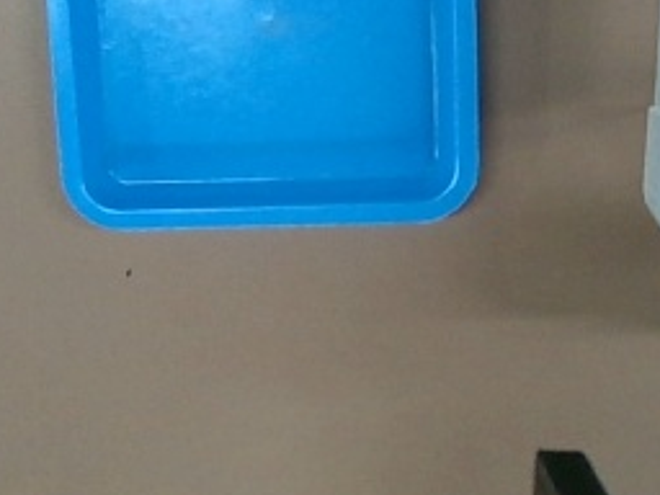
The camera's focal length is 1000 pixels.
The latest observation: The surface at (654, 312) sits 0.66 m from the camera.
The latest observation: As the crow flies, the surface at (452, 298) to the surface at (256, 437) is 0.16 m.
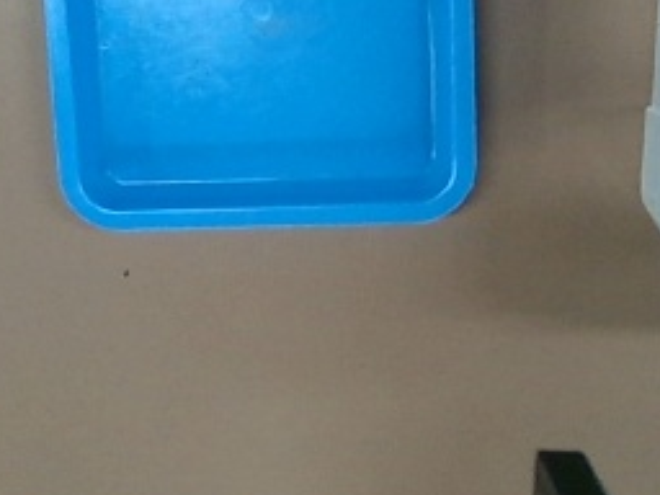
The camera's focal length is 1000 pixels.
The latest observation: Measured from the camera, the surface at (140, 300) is 0.68 m away.
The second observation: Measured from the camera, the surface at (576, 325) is 0.67 m away.
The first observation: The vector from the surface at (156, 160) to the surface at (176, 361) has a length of 0.14 m.
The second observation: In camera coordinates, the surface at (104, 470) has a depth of 0.71 m.
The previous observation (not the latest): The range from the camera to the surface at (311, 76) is 0.63 m.
